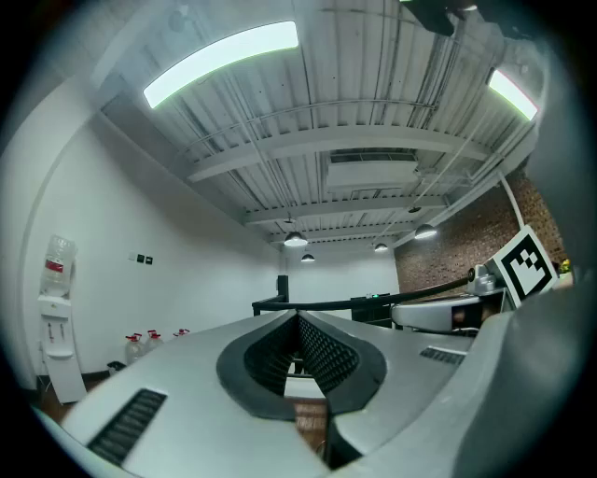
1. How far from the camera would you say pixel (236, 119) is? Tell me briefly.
4.4 ft, roughly.
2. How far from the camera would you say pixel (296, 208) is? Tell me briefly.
10.9 ft, roughly.
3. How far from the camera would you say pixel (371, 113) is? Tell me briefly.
4.2 ft, roughly.
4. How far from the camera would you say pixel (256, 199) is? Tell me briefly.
9.9 ft, roughly.
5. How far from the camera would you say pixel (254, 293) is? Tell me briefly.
12.0 ft, roughly.
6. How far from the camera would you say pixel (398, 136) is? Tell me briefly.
4.3 ft, roughly.
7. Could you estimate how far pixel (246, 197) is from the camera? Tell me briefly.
Its depth is about 9.5 ft.
